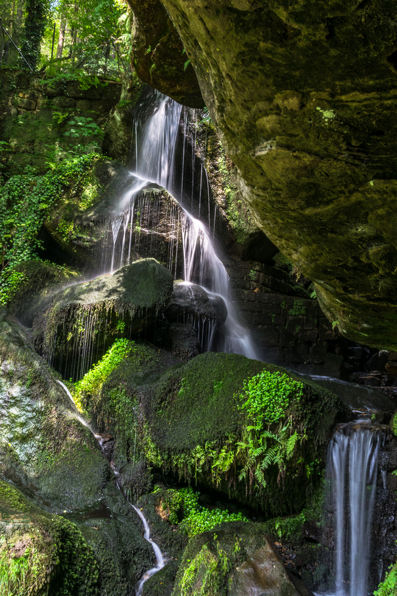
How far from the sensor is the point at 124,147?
12427 millimetres

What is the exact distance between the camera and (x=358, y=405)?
325 inches

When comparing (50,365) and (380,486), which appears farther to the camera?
(50,365)

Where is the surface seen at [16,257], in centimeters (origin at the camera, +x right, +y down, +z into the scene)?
(-435, -96, 1040)

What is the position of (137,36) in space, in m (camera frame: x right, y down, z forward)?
(-0.59, -2.50, 4.21)

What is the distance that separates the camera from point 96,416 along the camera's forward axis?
7293mm

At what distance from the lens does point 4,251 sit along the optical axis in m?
10.6

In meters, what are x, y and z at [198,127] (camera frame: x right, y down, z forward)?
(0.01, -4.35, 11.24)

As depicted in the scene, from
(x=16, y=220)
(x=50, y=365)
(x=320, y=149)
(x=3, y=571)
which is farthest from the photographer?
(x=16, y=220)

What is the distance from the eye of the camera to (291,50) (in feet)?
6.45

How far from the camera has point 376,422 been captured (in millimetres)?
6667

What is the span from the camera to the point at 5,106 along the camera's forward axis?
1285 centimetres

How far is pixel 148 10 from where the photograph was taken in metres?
3.92

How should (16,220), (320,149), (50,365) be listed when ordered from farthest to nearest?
1. (16,220)
2. (50,365)
3. (320,149)

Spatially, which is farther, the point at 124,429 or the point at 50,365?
the point at 50,365

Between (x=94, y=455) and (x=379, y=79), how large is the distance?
19.6 ft

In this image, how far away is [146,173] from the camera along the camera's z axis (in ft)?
39.3

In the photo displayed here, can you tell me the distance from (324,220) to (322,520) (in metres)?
4.93

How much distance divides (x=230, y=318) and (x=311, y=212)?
851 cm

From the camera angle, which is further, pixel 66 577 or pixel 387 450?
pixel 387 450

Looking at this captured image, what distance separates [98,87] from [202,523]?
40.2 ft

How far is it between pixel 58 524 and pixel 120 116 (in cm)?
1072

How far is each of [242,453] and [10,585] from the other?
10.2 ft
